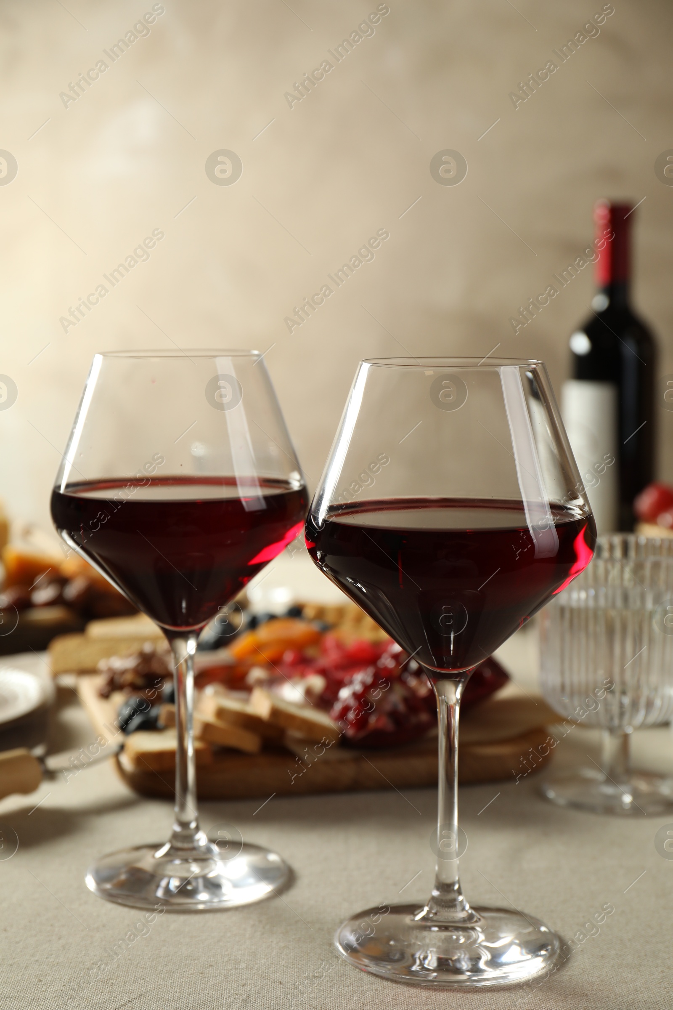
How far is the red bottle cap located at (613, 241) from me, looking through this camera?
47.5 inches
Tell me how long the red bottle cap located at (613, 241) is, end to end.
2.5 inches
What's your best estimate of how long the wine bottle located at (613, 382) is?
10.2 inches
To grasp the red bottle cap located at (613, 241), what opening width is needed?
1.0 inches
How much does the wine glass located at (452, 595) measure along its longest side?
9.9 inches
